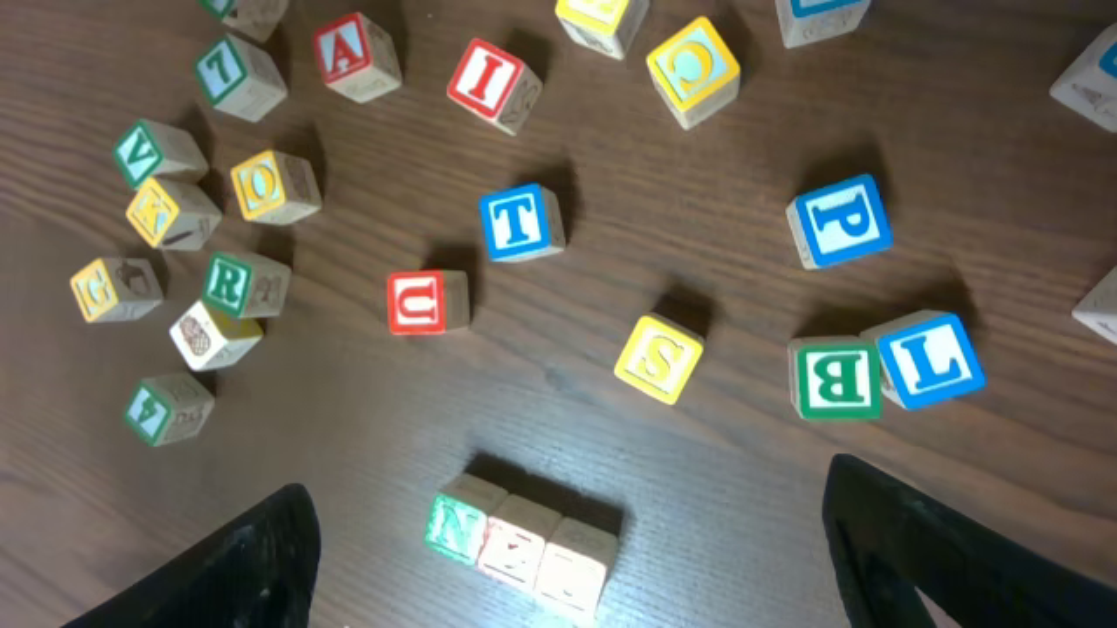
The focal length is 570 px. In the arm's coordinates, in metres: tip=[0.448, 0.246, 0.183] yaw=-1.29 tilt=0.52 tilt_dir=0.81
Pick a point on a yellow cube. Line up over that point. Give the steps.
Yellow cube: pixel (660, 354)
Where the gripper would land: (653, 397)
Offset right in the picture ~ 0.003 m
Offset up in the picture ~ 0.019 m
Picture right, in the arm's axes = (cos(yaw), sin(yaw)) = (cos(-1.29), sin(-1.29)) = (0.277, -0.961)
Picture up, in the arm's axes = (-sin(yaw), cos(yaw)) = (0.961, 0.277)
Move = offset right * picture right + offset up * picture up = 0.003 * (0.277, -0.961) + 0.019 * (0.961, 0.277) = (0.019, 0.002) m
Target = tip + move = (0.448, 0.246) + (0.019, 0.002) = (0.467, 0.248) m
Length of the move = sqrt(0.019**2 + 0.002**2) = 0.019 m
Lined up to begin with (within 0.02 m)? 0.019 < 0.02, so yes
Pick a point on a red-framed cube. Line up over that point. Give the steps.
Red-framed cube: pixel (428, 293)
Where the gripper would land: (653, 397)
Offset right in the picture ~ -0.107 m
Offset up in the picture ~ 0.045 m
Picture right, in the arm's axes = (cos(yaw), sin(yaw)) = (cos(-1.29), sin(-1.29)) = (0.277, -0.961)
Picture up, in the arm's axes = (-sin(yaw), cos(yaw)) = (0.961, 0.277)
Move = offset right * picture right + offset up * picture up = -0.107 * (0.277, -0.961) + 0.045 * (0.961, 0.277) = (0.014, 0.115) m
Target = tip + move = (0.448, 0.246) + (0.014, 0.115) = (0.462, 0.361) m
Length of the move = sqrt(0.014**2 + 0.115**2) = 0.116 m
Lined up to begin with (within 0.02 m)? 0.116 >= 0.02, so no
